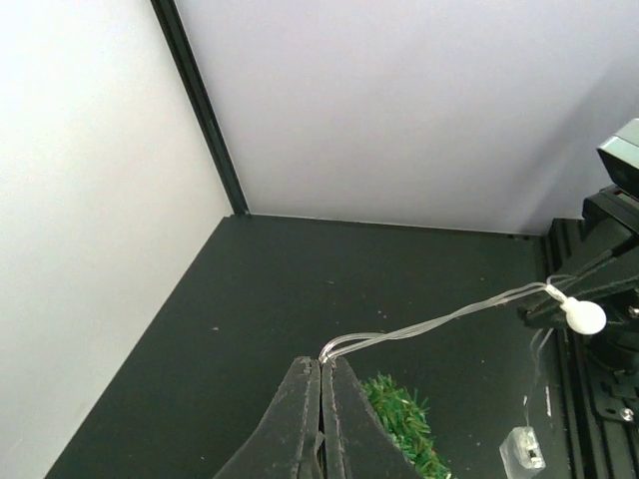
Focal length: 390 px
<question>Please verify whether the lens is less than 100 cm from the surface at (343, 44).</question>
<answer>Yes</answer>
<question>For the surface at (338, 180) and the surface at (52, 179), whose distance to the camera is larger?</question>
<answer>The surface at (338, 180)</answer>
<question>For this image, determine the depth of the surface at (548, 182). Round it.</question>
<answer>About 75 cm</answer>
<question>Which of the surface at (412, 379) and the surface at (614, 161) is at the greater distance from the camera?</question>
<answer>The surface at (412, 379)</answer>
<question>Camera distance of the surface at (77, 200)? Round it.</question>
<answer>About 60 cm</answer>
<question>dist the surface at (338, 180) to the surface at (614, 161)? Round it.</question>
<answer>About 71 cm</answer>
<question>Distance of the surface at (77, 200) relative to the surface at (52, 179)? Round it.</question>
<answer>About 5 cm</answer>
